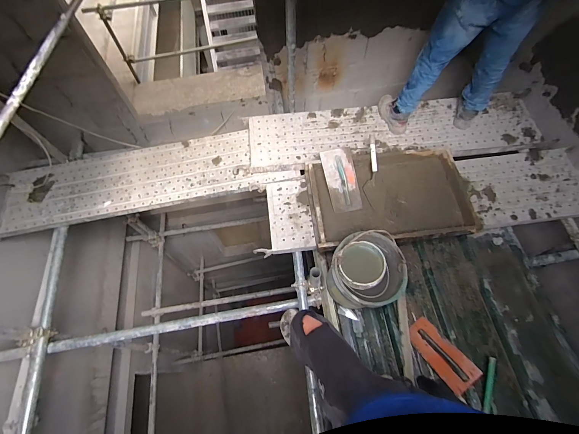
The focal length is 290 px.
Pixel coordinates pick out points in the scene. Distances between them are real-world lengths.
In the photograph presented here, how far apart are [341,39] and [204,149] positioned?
1185 millimetres

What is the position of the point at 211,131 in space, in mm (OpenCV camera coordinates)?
(-654, -718, 2432)

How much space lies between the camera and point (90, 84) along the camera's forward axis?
1980 mm

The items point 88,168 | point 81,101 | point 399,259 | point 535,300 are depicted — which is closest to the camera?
point 399,259

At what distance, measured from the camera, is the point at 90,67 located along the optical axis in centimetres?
189.0

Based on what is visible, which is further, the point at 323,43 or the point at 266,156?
the point at 323,43

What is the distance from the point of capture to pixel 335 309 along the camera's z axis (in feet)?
4.81

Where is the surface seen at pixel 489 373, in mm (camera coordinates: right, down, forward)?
(898, 701, 1306)

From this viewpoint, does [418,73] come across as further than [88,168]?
No

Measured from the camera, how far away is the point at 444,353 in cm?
134.1

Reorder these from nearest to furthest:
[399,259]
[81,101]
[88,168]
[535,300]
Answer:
[399,259] < [535,300] < [88,168] < [81,101]

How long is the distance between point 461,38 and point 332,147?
0.77 metres

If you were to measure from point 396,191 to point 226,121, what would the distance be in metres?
1.52

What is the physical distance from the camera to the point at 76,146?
198.9cm

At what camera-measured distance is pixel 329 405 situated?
0.68m

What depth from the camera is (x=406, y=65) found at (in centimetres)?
221.6

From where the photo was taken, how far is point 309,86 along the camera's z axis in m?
2.21

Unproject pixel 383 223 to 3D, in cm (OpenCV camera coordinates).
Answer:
(49.0, 3.5, 152.6)

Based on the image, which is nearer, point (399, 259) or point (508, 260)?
point (399, 259)

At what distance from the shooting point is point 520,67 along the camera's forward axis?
2.11 metres

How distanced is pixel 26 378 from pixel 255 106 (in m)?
2.20

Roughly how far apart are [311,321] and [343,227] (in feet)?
2.31

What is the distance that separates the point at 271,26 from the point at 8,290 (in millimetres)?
2298
